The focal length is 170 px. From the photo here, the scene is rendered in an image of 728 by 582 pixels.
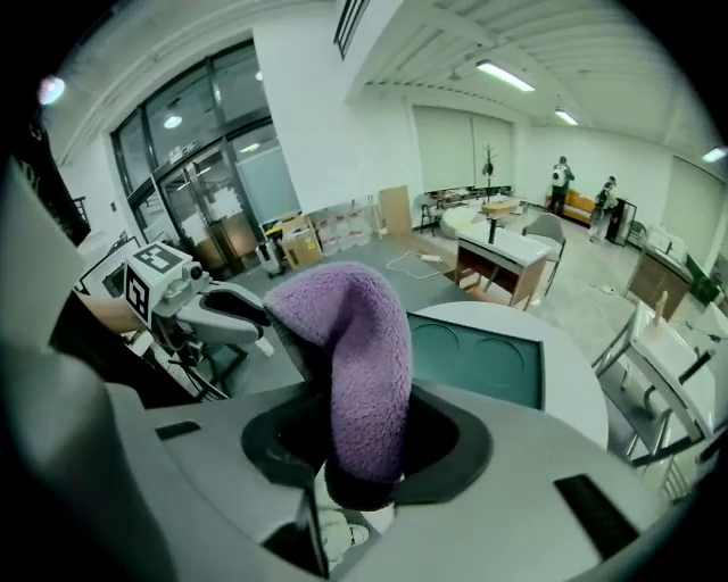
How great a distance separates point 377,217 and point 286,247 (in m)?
1.560

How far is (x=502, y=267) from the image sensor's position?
1.160m

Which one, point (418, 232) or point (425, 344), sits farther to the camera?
point (418, 232)

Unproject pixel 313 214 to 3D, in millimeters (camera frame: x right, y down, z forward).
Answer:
(-854, -1232, 2474)

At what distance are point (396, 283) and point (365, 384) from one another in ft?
5.402

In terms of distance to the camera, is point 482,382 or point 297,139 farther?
point 297,139

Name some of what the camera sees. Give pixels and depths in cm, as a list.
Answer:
- cloth (365, 364): 7.3 cm
- box (478, 357): 22.0 cm

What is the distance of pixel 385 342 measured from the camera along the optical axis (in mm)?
75

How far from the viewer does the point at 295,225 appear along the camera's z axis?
96.38 inches

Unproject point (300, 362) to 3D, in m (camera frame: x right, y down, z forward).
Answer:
(-0.041, 0.042, 0.097)

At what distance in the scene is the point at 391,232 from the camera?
10.769ft

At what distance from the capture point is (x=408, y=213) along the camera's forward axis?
320.7 cm

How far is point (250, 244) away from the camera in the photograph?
2927mm

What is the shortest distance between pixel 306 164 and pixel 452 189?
3100 millimetres

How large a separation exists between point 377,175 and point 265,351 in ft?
10.319

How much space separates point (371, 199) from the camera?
260.7 centimetres

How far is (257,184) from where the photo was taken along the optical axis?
243.8cm

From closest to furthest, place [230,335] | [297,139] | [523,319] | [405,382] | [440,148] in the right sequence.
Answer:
1. [405,382]
2. [230,335]
3. [523,319]
4. [297,139]
5. [440,148]
